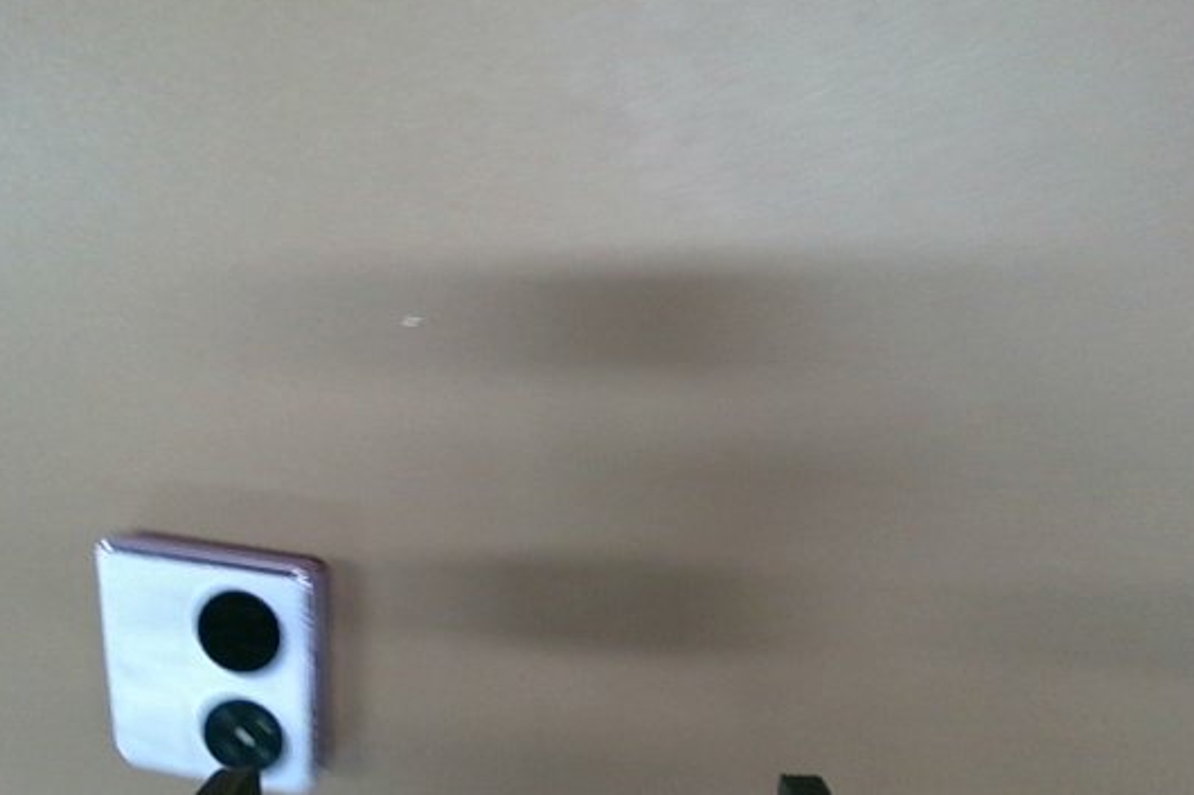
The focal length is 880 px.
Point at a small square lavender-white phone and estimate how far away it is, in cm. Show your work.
Position in the image: (217, 631)
Edge pixels: (107, 663), (325, 663)
Apparent span = 325 − 107 = 218 px
True span ≈ 7.7 cm
Distance from the camera = focal length × true span / apparent span = 880 × 7.7 / 218 = 31.1 cm
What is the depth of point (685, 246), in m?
0.240
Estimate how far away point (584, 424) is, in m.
0.259
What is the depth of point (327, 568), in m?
0.288
